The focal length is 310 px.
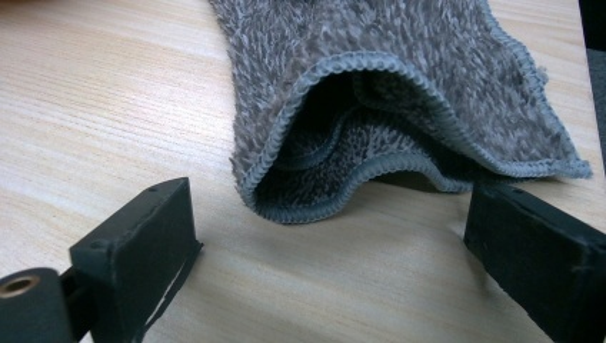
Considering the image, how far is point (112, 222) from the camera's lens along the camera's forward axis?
0.062 meters

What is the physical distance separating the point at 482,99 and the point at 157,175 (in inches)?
4.65

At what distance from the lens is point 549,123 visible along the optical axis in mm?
105

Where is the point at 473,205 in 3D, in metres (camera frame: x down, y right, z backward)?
(0.009, 0.046, -0.082)

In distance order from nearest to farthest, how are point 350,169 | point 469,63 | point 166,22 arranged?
point 350,169
point 469,63
point 166,22

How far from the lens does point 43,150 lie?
11.5 centimetres

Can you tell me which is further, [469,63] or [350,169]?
[469,63]

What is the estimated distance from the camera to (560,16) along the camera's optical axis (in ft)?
0.501

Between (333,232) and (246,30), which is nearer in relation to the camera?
(333,232)

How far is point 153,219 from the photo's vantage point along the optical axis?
6.5cm

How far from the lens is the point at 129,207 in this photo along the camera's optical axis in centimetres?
6.7

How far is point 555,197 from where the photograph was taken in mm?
106

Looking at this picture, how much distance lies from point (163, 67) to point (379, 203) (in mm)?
108

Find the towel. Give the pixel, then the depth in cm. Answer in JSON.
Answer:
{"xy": [399, 92], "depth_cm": 7.9}

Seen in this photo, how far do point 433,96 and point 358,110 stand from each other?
0.031m

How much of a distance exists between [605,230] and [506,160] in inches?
1.68

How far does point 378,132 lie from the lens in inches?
3.62

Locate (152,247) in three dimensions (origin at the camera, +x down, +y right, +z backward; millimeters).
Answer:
(16, -32, -66)
